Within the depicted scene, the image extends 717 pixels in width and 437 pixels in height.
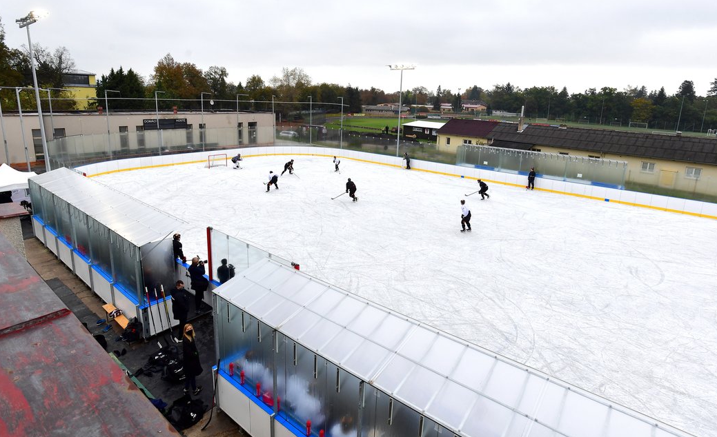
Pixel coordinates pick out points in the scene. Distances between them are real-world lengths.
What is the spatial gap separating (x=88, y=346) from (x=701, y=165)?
106ft

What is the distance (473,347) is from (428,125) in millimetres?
55496

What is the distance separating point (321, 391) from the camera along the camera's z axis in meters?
5.21

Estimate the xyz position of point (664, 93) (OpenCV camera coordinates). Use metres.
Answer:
(52.77, -21.62, 76.01)

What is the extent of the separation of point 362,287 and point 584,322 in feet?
16.4

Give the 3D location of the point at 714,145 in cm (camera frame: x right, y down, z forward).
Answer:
(2256, -466, 2789)

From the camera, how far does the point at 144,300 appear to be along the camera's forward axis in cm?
842

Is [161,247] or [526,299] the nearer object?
[161,247]

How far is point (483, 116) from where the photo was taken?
7914 cm

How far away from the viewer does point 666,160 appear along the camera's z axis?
91.3 feet

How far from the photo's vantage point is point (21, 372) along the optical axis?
9.81 feet

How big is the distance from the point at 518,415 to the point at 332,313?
2.46 metres

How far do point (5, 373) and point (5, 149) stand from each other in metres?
33.7

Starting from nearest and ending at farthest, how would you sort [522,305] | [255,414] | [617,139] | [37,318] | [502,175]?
1. [37,318]
2. [255,414]
3. [522,305]
4. [502,175]
5. [617,139]

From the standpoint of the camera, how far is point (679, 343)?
29.5 feet

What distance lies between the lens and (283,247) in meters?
13.3

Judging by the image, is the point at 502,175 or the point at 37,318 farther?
the point at 502,175

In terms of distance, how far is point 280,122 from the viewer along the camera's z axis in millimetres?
45768

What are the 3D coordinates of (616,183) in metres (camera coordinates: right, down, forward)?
(13.09, -1.77, 22.33)

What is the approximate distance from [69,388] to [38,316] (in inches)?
45.0

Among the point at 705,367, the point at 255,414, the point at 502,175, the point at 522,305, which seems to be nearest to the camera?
the point at 255,414

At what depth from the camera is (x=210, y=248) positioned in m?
9.32

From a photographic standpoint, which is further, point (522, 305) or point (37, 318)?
point (522, 305)
